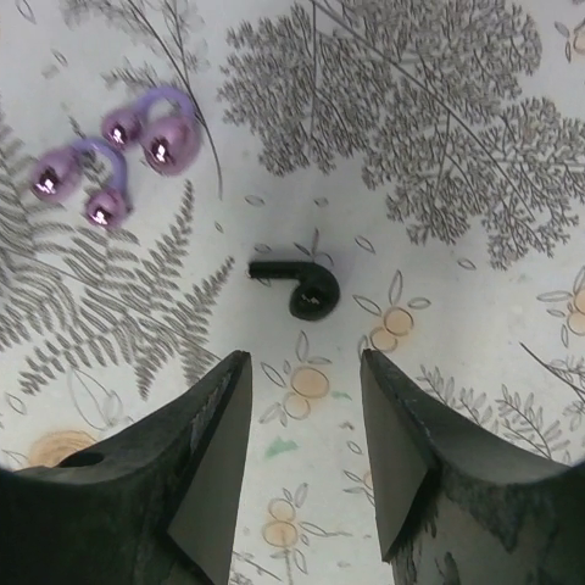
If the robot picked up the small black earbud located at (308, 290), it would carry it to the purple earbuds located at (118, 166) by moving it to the left in the frame.
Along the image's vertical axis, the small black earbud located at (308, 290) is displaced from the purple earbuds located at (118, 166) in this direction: down.
